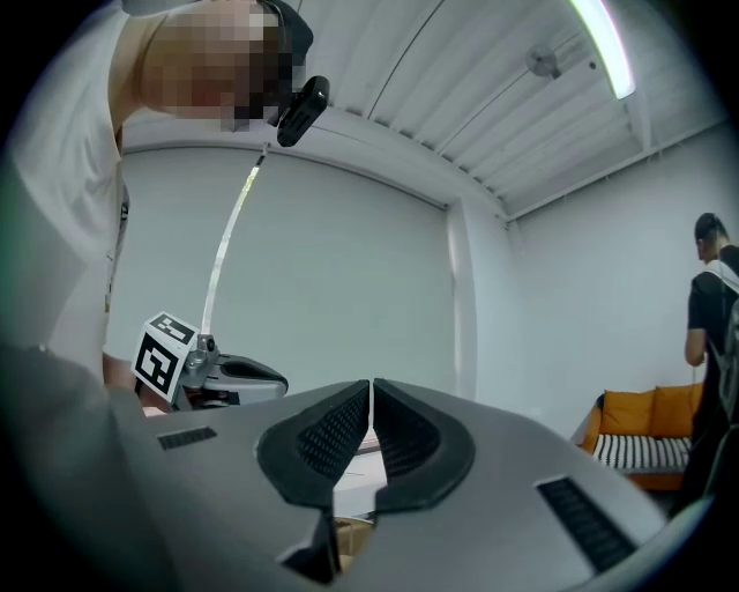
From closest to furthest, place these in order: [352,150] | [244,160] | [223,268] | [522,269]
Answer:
[223,268] → [244,160] → [352,150] → [522,269]

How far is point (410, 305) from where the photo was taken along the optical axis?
127.6cm

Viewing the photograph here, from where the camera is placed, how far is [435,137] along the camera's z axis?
119.1cm

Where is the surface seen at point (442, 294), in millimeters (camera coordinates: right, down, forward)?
(598, -10, 1442)

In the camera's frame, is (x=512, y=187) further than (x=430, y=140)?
Yes

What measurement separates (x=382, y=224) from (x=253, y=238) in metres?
0.916

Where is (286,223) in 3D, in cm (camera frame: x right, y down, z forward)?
(-55.0, -45.7, 100.3)

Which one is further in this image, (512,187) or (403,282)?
(512,187)

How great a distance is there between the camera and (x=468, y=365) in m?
1.260

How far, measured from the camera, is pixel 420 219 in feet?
4.930

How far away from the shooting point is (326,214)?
112.5 centimetres

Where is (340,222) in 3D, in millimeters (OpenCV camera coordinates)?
(-232, -510, 1158)

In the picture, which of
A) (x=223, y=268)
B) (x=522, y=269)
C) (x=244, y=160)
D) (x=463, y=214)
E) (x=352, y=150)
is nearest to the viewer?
(x=223, y=268)

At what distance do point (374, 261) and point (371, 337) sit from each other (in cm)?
51.7

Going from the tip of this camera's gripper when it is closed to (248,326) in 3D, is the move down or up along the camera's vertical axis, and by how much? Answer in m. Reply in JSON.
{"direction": "down", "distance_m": 0.116}

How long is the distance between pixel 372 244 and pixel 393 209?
1.384ft

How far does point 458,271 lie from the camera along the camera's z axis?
1482 mm

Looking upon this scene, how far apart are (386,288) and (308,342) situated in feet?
2.038

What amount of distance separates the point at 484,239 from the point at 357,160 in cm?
141.6

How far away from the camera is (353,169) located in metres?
1.293

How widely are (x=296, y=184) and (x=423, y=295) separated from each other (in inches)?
49.79

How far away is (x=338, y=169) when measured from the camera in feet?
4.067

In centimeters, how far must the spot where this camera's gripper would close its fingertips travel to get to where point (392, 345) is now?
109.7

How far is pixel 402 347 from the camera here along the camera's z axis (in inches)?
46.78

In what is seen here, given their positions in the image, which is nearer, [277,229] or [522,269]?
[277,229]

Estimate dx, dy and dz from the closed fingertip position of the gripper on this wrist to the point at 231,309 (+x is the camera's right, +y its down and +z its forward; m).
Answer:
(-0.764, 0.023, 0.690)

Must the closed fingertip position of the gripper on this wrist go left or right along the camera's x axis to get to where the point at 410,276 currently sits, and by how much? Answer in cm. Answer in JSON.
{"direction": "right", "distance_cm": 29.4}
